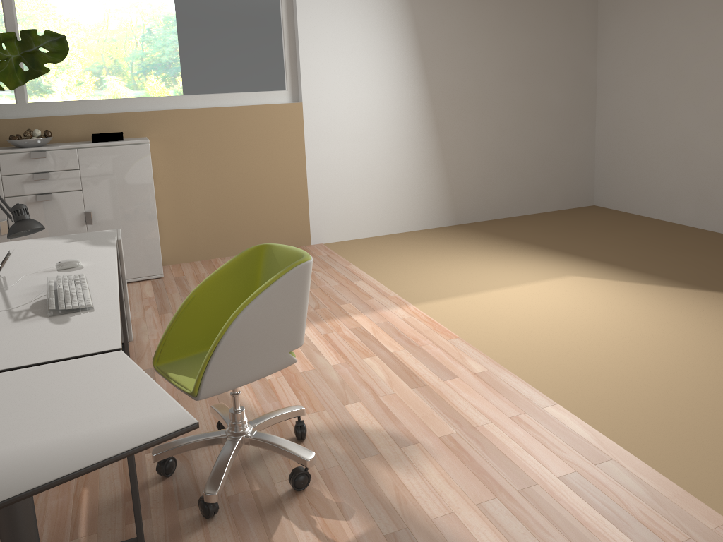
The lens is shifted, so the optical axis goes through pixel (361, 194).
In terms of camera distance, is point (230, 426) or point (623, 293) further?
point (623, 293)

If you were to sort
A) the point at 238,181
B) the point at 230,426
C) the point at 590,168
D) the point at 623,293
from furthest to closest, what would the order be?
the point at 590,168, the point at 238,181, the point at 623,293, the point at 230,426

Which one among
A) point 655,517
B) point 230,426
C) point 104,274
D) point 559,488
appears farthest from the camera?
point 104,274

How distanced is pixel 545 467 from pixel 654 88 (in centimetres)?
473

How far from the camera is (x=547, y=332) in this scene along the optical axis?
3.51m

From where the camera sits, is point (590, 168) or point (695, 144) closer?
point (695, 144)

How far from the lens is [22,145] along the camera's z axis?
4.46 meters

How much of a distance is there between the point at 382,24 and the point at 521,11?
5.02ft

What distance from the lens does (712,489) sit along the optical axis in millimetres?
2135

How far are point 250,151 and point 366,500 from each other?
3.67 metres

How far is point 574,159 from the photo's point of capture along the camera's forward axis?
22.1ft

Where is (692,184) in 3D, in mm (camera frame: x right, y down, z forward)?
(3039, -89, 5710)

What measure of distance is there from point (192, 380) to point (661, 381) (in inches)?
84.1

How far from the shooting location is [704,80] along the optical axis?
548 cm

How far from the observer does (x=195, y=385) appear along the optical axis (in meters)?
2.04

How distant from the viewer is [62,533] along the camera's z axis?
207cm

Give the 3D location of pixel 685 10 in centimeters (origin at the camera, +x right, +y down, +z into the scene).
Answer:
(291, -164, 557)

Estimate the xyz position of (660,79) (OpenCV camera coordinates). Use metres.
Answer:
(2.84, -1.09, 5.91)

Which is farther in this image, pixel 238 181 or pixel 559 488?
pixel 238 181

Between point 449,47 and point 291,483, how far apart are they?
461cm

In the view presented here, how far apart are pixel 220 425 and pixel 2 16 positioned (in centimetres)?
374

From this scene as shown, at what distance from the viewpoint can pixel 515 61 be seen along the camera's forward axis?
6.26 m

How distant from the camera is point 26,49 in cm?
448
